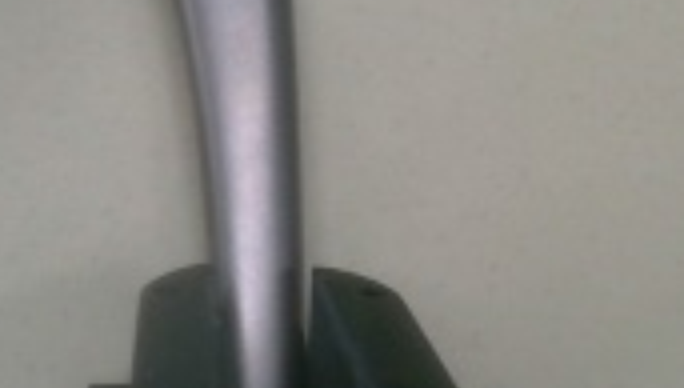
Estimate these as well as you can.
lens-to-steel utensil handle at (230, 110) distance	0.101 m.
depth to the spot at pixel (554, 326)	0.130 m.
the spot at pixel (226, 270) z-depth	0.096 m.
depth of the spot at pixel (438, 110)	0.136 m.
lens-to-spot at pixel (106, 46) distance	0.124 m.
